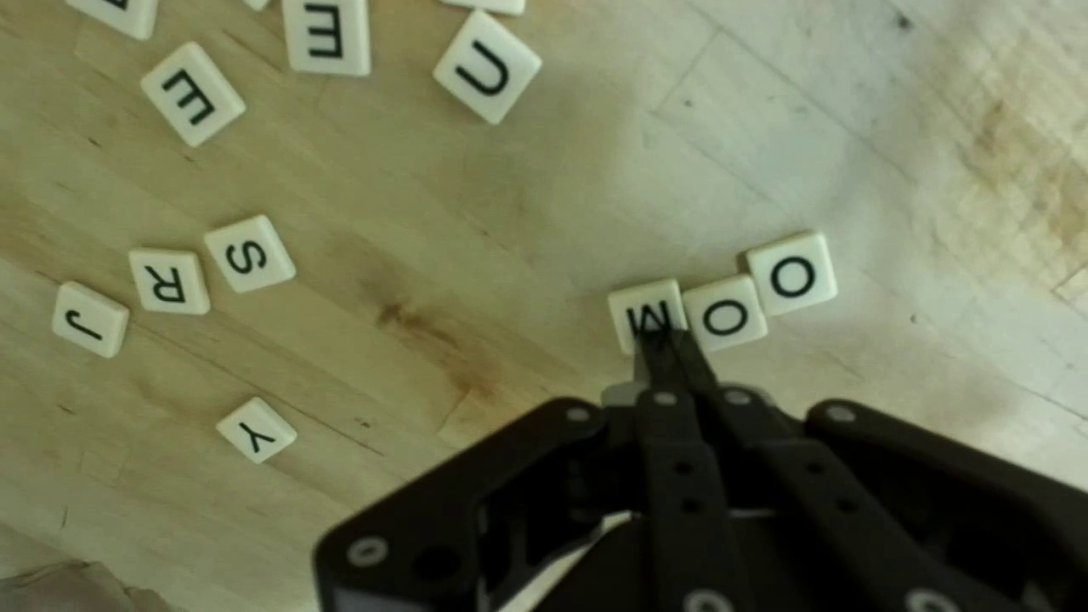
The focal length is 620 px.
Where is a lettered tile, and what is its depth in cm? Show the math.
Position in the image: (489, 66)
Edges: (453, 40), (521, 93)
Span in pixels = √((521 - 453)² + (93 - 40)²) = 86 px
True span ≈ 1.9 cm
Distance from the camera = focal length × true span / span in pixels = 620 × 1.9 / 86 = 13.7 cm
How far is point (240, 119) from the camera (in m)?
0.16
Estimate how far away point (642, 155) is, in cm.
15.2
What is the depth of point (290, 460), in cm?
20.9
